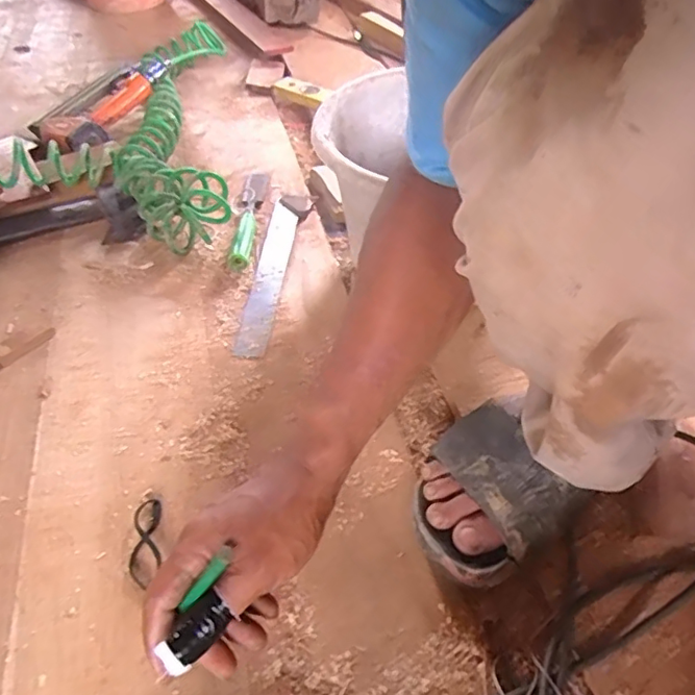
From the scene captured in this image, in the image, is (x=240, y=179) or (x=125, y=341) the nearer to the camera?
(x=125, y=341)

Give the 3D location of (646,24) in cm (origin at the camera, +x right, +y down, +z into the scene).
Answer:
(8.4, -9.1, 16.5)

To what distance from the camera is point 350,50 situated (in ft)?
3.908

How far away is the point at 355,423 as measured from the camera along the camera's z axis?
1.286ft

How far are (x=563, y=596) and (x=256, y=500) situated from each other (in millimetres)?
268

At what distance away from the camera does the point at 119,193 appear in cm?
79.9

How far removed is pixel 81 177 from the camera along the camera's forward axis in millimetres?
784

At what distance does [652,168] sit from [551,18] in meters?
0.063

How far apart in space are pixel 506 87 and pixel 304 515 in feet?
0.885

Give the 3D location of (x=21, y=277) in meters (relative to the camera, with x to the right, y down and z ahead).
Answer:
(-0.393, -0.084, 0.705)

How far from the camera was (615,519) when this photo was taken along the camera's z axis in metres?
0.514

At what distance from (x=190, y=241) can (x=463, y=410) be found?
416 millimetres

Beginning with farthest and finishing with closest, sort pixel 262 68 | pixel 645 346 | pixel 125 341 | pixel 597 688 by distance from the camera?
1. pixel 262 68
2. pixel 125 341
3. pixel 597 688
4. pixel 645 346

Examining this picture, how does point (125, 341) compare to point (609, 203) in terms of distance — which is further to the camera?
point (125, 341)

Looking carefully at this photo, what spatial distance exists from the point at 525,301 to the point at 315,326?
1.559 ft

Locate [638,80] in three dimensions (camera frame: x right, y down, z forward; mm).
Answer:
(82, -75, 165)

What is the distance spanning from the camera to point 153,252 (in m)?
0.762

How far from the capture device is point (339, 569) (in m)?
0.490

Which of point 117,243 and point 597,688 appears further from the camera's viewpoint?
point 117,243

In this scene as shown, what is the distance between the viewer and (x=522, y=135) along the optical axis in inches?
7.33

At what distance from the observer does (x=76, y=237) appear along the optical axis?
2.531ft

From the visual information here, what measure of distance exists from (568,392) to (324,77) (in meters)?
1.045

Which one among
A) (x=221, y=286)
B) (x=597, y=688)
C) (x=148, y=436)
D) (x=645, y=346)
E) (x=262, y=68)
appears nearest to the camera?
(x=645, y=346)
